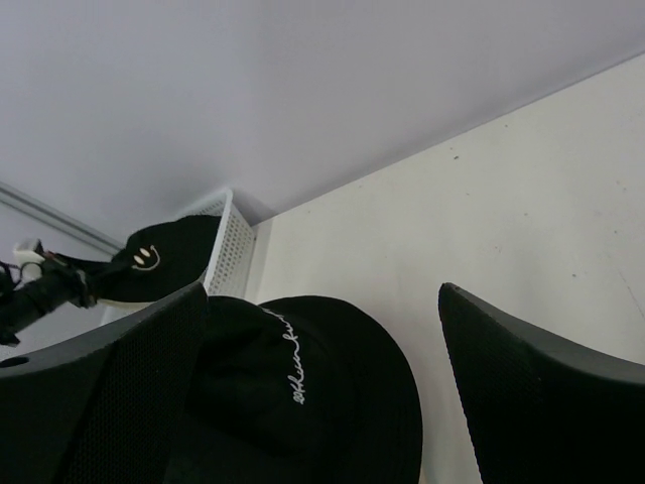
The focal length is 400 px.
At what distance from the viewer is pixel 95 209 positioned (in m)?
0.822

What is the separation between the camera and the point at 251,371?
0.827 ft

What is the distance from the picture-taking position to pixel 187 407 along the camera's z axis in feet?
0.735

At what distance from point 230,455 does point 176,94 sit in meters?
0.521

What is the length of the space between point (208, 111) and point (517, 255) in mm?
471

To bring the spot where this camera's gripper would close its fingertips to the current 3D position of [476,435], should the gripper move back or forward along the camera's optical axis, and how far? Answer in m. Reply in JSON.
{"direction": "back", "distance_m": 0.036}

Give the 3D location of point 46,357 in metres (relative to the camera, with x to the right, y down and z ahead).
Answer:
(-0.057, 0.023, 0.079)

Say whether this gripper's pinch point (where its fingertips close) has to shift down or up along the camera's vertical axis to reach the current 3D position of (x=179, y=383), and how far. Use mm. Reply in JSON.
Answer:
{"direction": "down", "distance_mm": 27}

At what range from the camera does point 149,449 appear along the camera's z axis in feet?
0.337

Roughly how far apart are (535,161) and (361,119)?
245mm

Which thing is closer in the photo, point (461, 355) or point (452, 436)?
point (461, 355)

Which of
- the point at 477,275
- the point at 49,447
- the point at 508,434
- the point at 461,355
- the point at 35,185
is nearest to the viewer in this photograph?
the point at 49,447

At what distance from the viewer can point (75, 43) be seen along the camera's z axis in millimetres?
519

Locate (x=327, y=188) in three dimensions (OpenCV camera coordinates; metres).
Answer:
(0.000, -0.101, 0.707)

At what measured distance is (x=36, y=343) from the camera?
0.767 metres

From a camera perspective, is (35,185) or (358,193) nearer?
(358,193)

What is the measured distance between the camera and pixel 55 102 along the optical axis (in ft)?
1.971

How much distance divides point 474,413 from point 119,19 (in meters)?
0.584

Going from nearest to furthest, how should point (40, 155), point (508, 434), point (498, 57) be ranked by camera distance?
point (508, 434), point (498, 57), point (40, 155)

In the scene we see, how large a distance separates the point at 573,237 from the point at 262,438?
357 millimetres

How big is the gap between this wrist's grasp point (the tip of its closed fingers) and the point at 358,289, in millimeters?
401

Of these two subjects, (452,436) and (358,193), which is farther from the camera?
(358,193)

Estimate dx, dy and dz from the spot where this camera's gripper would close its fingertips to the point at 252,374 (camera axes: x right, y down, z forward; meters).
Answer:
(-0.046, 0.066, 0.101)

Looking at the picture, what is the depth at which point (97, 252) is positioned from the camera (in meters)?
0.902

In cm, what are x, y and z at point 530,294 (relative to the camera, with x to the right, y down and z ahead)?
(20.6, 5.1, 39.7)

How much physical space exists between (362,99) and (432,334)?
332mm

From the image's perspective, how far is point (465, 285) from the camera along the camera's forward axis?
0.447m
